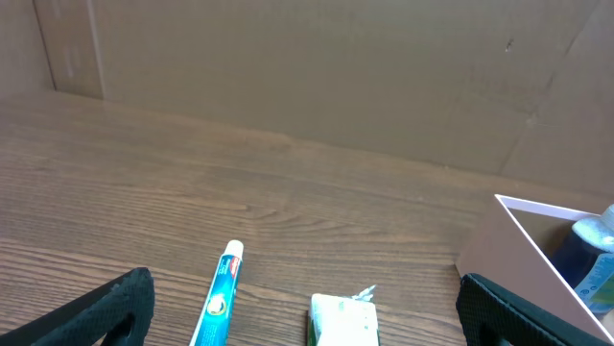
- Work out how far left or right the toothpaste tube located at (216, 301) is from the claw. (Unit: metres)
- left: 0.08 metres
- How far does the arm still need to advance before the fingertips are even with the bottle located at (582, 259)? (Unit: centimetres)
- 16 centimetres
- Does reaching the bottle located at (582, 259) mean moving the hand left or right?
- right
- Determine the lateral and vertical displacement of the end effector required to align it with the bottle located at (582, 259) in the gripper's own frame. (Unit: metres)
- right: 0.27 metres, down: 0.13 metres
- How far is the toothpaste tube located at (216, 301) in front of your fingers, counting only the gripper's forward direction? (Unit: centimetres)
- 11 centimetres
